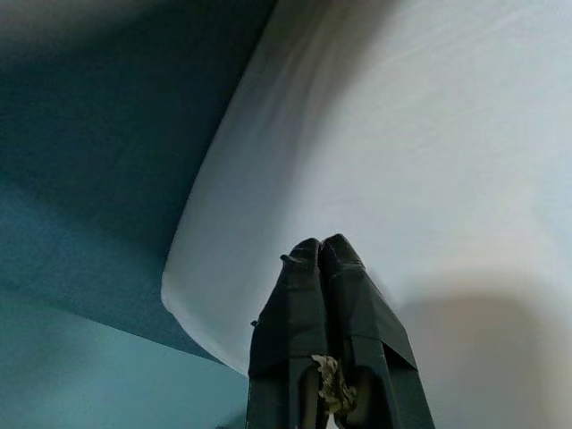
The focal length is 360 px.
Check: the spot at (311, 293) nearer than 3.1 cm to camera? no
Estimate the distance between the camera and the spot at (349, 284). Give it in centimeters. 7.7
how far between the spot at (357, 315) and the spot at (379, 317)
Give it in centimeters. 0.5
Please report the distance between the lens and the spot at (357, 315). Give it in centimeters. 7.1
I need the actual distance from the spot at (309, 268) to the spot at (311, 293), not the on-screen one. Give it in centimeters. 0.8
